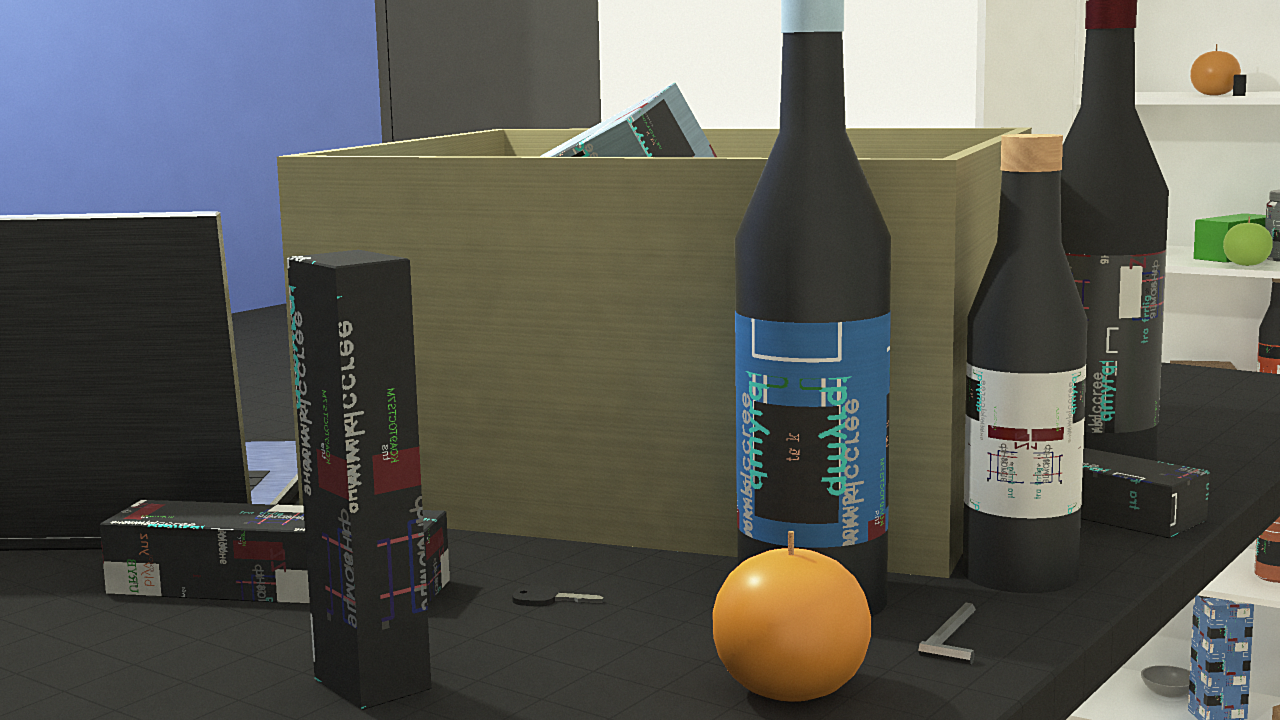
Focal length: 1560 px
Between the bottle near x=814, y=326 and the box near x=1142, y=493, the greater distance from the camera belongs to the box.
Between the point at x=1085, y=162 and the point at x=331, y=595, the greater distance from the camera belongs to the point at x=1085, y=162.
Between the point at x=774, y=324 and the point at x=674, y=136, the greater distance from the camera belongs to the point at x=674, y=136.
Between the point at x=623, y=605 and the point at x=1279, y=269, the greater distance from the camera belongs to the point at x=1279, y=269.
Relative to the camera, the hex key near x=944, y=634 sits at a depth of 28.9 inches.
